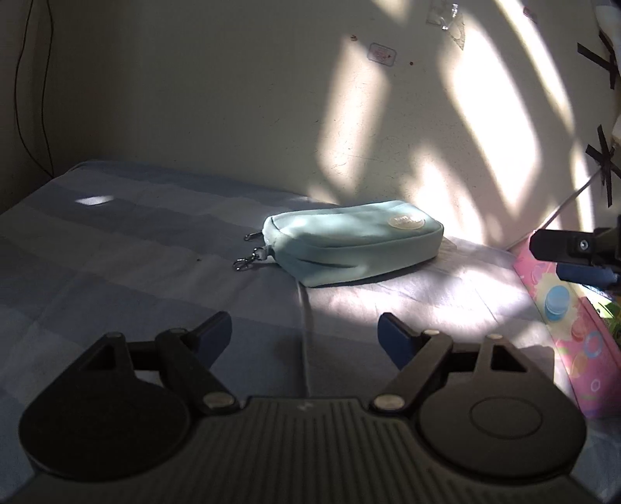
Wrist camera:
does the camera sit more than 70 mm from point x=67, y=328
Yes
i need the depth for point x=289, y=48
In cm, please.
28.6 cm
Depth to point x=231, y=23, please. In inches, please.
10.4 in
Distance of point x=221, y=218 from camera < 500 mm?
Yes
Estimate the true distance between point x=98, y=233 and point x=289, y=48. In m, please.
0.294 m
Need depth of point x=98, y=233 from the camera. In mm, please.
228 mm
